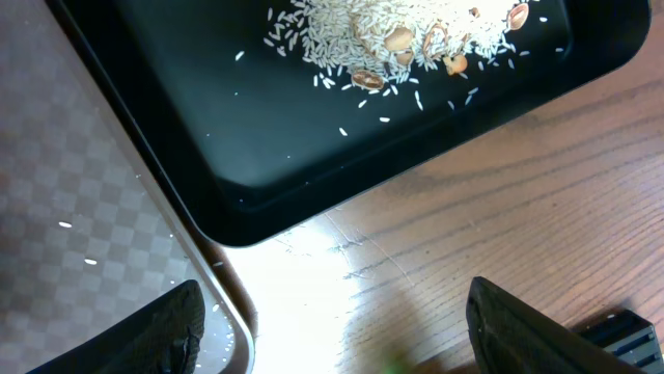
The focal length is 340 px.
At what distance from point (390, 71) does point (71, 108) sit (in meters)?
0.194

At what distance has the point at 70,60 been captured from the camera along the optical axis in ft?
0.631

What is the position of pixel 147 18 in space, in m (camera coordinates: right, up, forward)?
(-0.104, 0.096, 0.192)

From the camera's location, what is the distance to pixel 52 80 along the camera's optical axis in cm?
19.4

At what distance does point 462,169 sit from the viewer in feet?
0.769

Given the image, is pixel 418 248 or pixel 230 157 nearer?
pixel 230 157

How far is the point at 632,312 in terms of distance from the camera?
0.908 feet

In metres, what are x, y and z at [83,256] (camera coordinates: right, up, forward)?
(-0.159, -0.046, 0.216)

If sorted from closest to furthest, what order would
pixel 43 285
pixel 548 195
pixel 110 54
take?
pixel 110 54 < pixel 43 285 < pixel 548 195

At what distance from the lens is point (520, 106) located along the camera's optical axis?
204 mm

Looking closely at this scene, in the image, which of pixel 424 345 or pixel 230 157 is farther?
pixel 424 345

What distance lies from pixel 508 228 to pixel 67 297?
310 mm

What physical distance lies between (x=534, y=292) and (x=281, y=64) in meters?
0.254

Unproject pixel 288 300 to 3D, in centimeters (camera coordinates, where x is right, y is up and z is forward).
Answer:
(-2.8, -8.2, 24.1)

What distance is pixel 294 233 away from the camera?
9.08 inches

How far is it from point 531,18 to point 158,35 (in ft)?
0.759

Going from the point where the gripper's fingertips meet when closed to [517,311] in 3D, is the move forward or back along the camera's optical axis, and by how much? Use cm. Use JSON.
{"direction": "back", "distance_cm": 2.5}

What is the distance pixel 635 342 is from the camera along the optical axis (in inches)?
10.46

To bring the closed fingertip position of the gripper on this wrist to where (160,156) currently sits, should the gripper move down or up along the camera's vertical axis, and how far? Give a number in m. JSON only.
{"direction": "up", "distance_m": 0.050}

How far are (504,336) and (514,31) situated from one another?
0.211 m

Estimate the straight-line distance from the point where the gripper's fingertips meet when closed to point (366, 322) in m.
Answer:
0.173

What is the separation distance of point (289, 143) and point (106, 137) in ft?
0.365

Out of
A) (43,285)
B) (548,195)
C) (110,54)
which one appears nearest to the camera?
(110,54)

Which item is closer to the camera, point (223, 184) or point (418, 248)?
point (223, 184)

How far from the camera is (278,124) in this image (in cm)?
21.2

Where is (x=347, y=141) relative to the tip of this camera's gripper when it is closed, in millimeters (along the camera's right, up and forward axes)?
(12, 63, 124)

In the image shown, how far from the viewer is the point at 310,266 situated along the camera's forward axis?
237 mm
